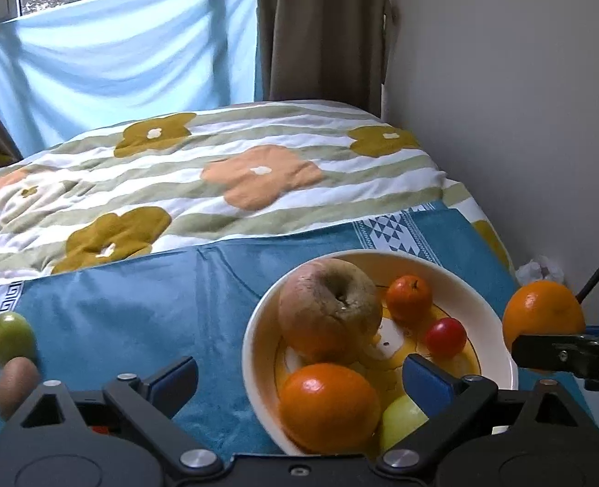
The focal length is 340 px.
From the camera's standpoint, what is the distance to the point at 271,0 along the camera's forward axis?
1.133 m

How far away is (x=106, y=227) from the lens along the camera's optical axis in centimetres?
68.4

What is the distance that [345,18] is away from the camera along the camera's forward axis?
47.06 inches

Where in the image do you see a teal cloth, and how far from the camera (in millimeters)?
(131,312), 284 millimeters

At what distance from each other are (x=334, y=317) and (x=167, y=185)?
27.93 inches

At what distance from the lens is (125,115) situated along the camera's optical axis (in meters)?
1.344

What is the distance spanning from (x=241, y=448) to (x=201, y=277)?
0.170 meters

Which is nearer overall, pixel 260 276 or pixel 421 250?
pixel 260 276

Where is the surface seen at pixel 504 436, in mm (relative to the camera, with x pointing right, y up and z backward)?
(47, -42, -58)

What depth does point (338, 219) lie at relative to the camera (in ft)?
2.341

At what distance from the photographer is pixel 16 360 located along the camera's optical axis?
0.194m

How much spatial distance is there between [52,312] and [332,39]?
1.396 meters

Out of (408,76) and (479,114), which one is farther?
(408,76)

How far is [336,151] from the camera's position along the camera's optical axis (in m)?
0.947

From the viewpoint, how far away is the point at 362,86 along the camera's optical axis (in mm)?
1395

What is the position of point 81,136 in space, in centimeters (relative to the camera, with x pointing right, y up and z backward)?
(-80.8, 42.4, -105.4)

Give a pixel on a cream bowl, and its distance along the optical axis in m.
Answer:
(469, 309), 0.264 m

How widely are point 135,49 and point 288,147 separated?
3.012 ft

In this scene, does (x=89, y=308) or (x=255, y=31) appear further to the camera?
(x=255, y=31)
